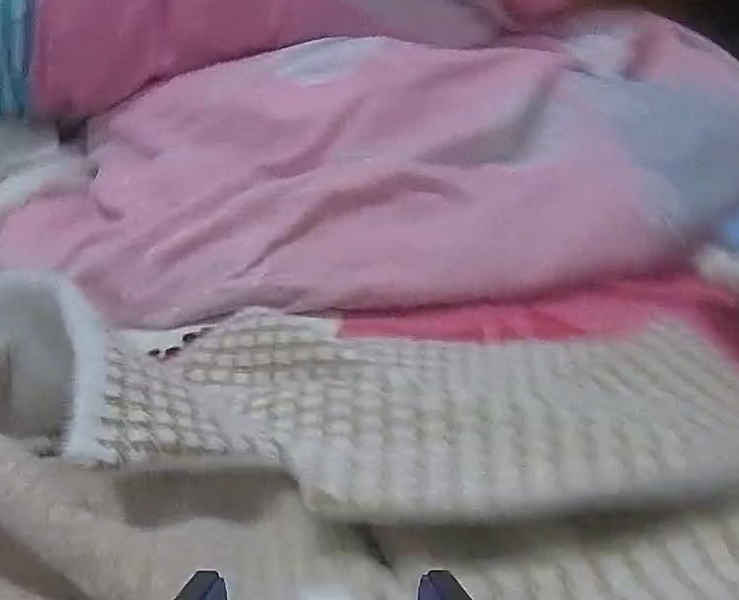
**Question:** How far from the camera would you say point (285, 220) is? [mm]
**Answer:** The depth is 549 mm.

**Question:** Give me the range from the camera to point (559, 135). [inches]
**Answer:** I'd estimate 22.8 in.

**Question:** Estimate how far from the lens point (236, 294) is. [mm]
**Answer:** 523 mm or so.

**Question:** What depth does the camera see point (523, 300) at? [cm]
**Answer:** I'd say 51.7 cm.

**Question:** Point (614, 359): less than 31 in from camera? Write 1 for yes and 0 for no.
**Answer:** 1

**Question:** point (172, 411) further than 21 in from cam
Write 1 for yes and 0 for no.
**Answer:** 0

